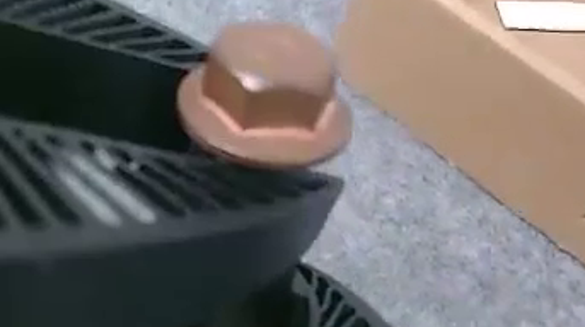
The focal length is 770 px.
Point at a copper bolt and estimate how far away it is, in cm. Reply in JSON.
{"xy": [263, 106], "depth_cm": 8.6}
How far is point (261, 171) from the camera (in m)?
0.10
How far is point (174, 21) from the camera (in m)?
0.33
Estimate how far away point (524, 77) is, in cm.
26.1
